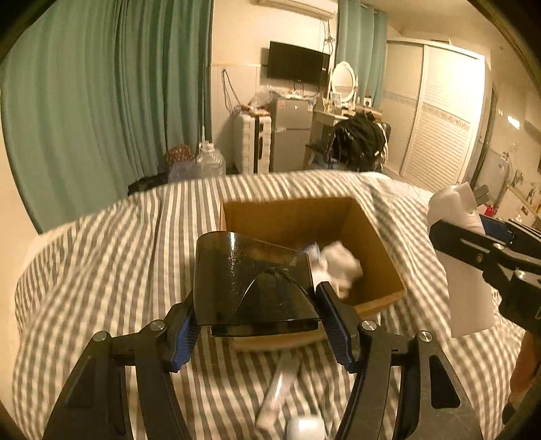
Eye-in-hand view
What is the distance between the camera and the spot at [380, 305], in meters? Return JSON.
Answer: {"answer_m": 0.198}
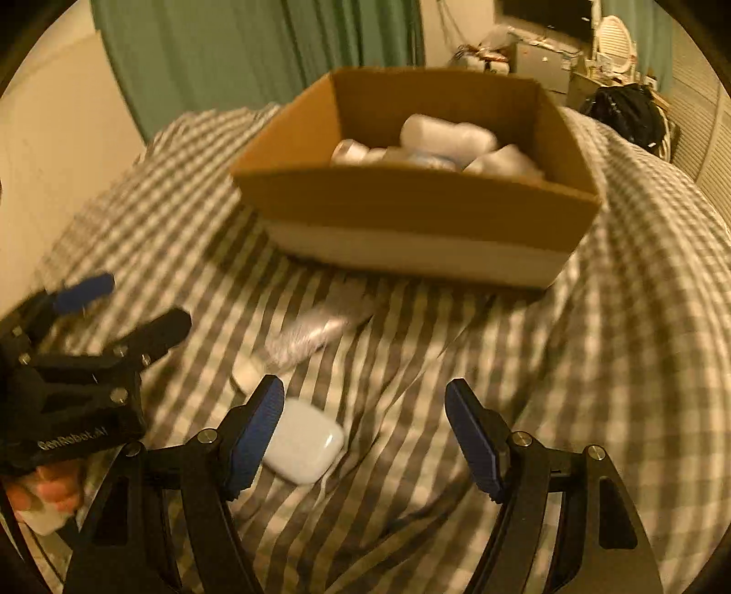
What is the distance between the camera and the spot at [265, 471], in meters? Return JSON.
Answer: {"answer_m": 0.149}
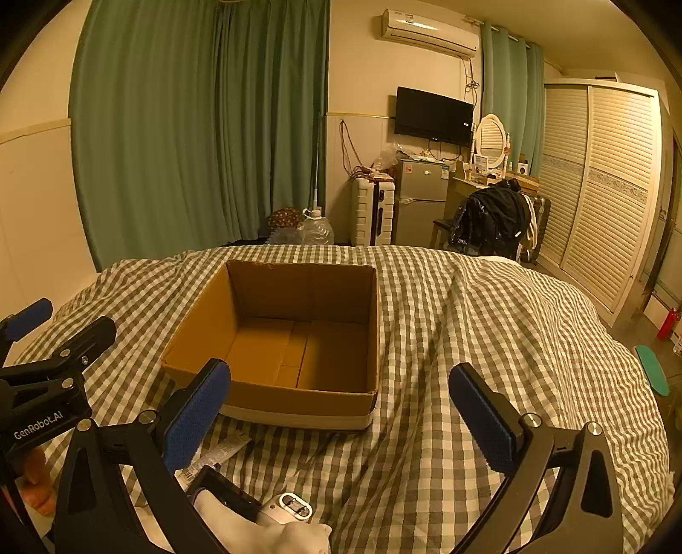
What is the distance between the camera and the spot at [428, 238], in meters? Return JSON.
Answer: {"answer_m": 2.016}
